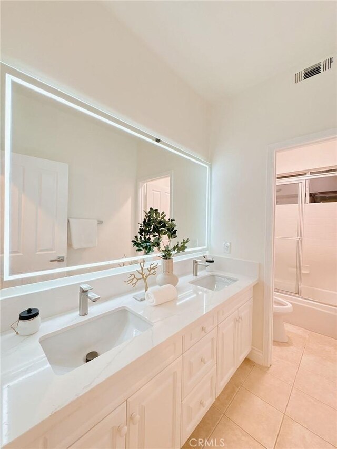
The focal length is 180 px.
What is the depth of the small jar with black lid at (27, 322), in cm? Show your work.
Edges: (10, 325), (40, 325)
Real size ≈ 13.2 cm
Size in pixels = 40 - 10 = 30 px
Distance = focal length * real size / size in pixels = 180 * 13.2 / 30 = 79.2 cm
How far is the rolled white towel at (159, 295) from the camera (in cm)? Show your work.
Edges: (145, 299), (176, 289)
Real size ≈ 20.7 cm
Size in pixels = sqrt((176 - 145)^2 + (299 - 289)^2) = 33 px
Distance = focal length * real size / size in pixels = 180 * 20.7 / 33 = 112.9 cm
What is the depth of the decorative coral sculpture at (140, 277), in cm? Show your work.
Edges: (145, 260), (131, 286)
Real size ≈ 22.5 cm
Size in pixels = sqrt((145 - 131)^2 + (286 - 260)^2) = 30 px
Distance = focal length * real size / size in pixels = 180 * 22.5 / 30 = 135.0 cm
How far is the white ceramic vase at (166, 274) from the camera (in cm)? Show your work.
Edges: (172, 258), (172, 285)
Real size ≈ 20.4 cm
Size in pixels = 285 - 258 = 27 px
Distance = focal length * real size / size in pixels = 180 * 20.4 / 27 = 136.0 cm
